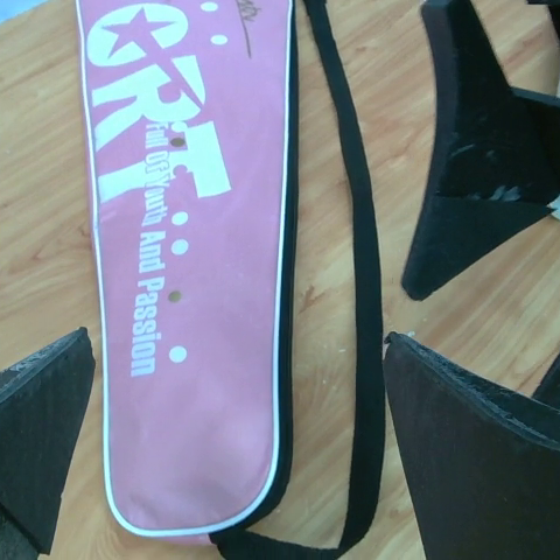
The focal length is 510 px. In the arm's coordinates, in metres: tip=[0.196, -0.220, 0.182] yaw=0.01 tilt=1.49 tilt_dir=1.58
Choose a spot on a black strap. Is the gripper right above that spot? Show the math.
Black strap: at (366, 460)
Where the gripper would land: (261, 466)
Error right in the picture ~ 0.059 m
Error up in the picture ~ 0.010 m
Picture right, in the arm's axes = (cos(yaw), sin(yaw)) = (cos(0.01), sin(0.01)) = (1.000, 0.010)
Picture up, in the arm's axes = (-sin(yaw), cos(yaw)) = (-0.010, 1.000)
Move = error right * picture right + error up * picture up = 0.059 * (1.000, 0.010) + 0.010 * (-0.010, 1.000) = (0.059, 0.011) m
Target = tip + move = (0.196, -0.220) + (0.059, 0.011) = (0.255, -0.209) m
Length of the move = sqrt(0.059**2 + 0.011**2) = 0.060 m
Lined up (within 0.02 m)? 0.060 >= 0.02, so no
